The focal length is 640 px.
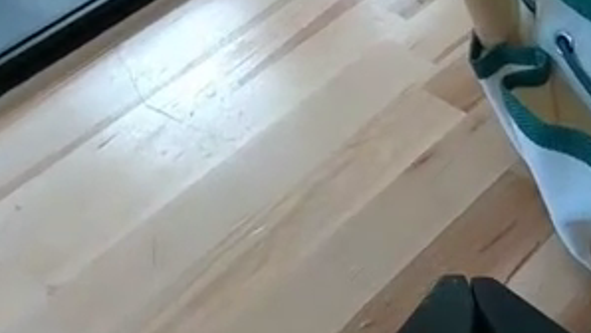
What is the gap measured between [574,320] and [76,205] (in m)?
0.29

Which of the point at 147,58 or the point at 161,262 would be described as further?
the point at 147,58

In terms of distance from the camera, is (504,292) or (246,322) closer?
(504,292)

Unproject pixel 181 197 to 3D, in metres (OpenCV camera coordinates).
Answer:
(-0.064, 0.018, 0.384)

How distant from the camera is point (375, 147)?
1.216 ft

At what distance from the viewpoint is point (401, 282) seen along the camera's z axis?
0.31 m

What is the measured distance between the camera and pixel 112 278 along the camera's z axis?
357 millimetres

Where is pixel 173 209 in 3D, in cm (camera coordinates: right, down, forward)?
(-6.7, 2.5, 38.0)

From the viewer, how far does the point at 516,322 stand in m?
0.08

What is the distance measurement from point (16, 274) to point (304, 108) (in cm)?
18.6

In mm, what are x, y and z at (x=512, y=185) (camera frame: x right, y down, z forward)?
(115, 10, 329)

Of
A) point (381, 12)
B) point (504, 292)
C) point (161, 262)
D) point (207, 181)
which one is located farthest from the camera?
point (381, 12)

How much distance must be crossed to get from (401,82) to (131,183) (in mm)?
174

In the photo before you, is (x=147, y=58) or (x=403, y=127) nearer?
(x=403, y=127)

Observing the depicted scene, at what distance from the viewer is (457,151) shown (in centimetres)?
35.3

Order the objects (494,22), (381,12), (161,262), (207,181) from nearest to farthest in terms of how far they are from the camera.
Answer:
(494,22), (161,262), (207,181), (381,12)

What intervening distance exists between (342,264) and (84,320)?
13.4 centimetres

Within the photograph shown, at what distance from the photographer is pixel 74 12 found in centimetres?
51.3

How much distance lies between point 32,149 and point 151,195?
4.07 inches

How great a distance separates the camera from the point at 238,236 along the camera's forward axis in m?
0.35

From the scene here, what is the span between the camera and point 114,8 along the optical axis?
0.52 m

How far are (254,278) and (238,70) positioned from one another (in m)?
0.17

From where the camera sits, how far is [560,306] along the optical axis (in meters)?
0.28
